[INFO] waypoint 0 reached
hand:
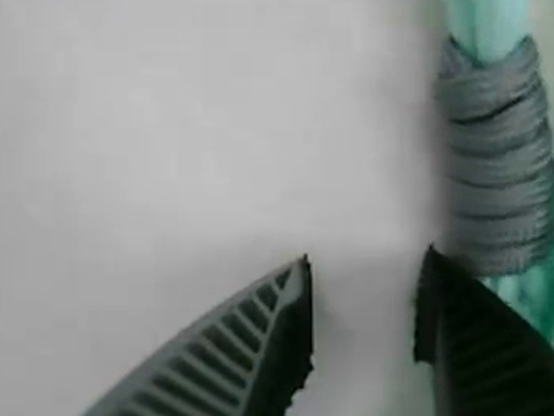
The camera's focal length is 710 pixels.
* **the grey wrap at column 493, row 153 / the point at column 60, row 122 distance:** 0.082 m
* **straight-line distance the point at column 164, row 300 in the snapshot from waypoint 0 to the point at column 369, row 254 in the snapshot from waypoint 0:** 0.044 m
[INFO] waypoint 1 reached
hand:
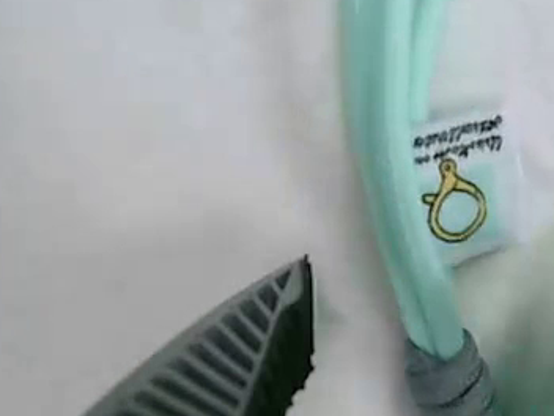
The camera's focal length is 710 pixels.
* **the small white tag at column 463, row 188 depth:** 0.143 m
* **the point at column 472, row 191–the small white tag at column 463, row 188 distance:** 0.002 m
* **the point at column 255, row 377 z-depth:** 0.103 m
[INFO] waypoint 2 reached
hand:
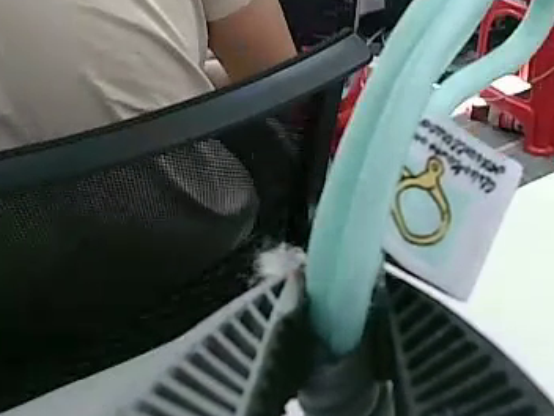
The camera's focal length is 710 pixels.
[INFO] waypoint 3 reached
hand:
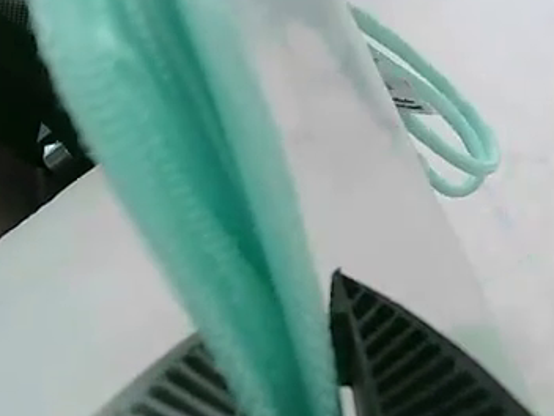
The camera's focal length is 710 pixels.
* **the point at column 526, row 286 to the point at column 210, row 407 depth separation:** 0.132 m
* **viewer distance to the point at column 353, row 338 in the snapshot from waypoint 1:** 0.159 m
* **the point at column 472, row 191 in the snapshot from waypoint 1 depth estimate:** 0.143 m
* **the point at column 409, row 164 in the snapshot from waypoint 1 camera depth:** 0.137 m
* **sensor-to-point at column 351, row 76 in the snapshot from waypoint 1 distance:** 0.141 m
